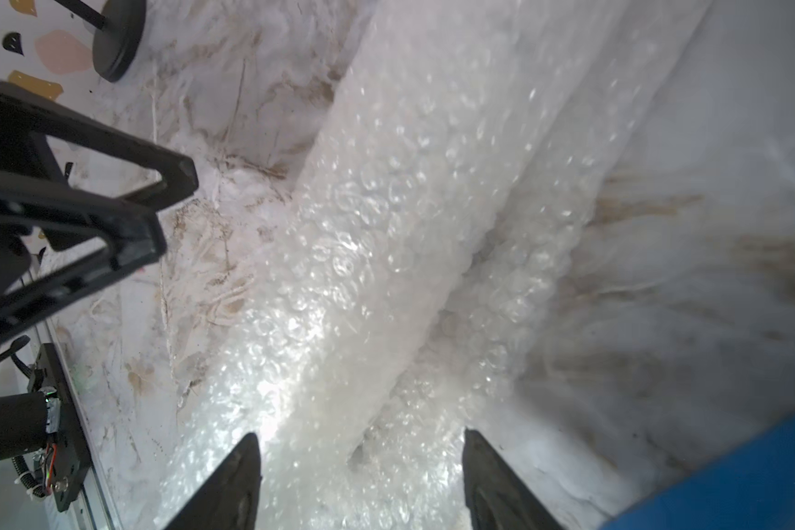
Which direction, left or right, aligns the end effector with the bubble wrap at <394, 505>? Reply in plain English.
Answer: The side of the gripper that the bubble wrap at <394, 505> is on is the right.
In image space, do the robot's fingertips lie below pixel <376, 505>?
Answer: No.
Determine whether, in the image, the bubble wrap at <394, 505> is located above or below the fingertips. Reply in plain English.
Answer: In the image, the bubble wrap at <394, 505> is below the fingertips.
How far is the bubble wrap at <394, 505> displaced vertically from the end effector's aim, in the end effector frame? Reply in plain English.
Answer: The up/down move of the end effector in its own frame that lines it up with the bubble wrap at <394, 505> is 0.078 meters down.
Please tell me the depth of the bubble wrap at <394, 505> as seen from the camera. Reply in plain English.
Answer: In camera coordinates, the bubble wrap at <394, 505> has a depth of 0.154 meters.
